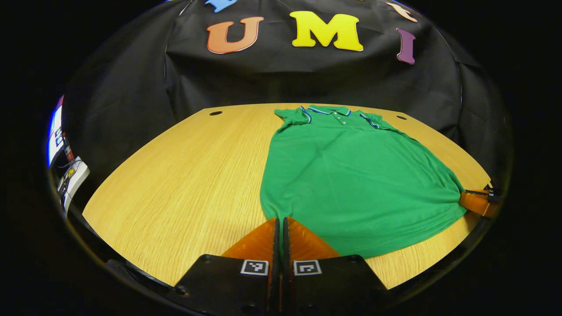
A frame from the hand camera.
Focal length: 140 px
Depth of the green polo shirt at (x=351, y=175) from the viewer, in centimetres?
19.2 cm
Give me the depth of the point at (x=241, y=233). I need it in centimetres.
13.1 cm
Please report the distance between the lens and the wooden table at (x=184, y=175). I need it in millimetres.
208 mm
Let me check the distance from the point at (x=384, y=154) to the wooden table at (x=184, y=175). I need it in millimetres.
386 mm
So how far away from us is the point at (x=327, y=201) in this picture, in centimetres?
16.0 cm
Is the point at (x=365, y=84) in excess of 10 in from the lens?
yes
